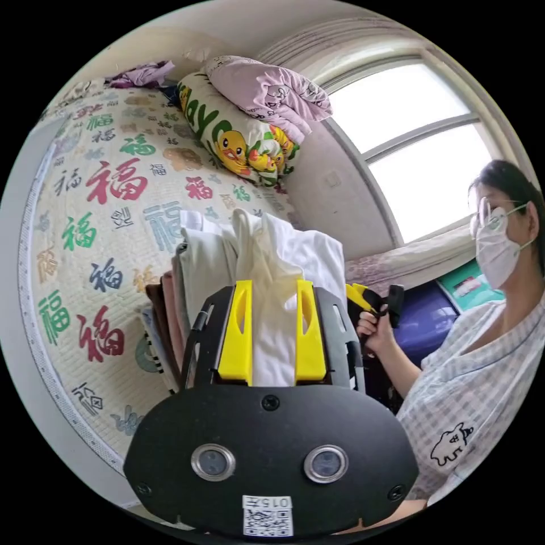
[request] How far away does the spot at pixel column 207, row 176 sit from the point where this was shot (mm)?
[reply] 548
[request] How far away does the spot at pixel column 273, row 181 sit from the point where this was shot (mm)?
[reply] 834
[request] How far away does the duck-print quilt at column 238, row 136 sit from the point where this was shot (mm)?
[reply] 462
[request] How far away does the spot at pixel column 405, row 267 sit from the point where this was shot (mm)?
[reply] 637
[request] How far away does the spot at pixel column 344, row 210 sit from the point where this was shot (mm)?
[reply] 885
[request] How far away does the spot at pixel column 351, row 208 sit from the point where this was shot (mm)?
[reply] 858
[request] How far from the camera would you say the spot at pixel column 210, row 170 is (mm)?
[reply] 572
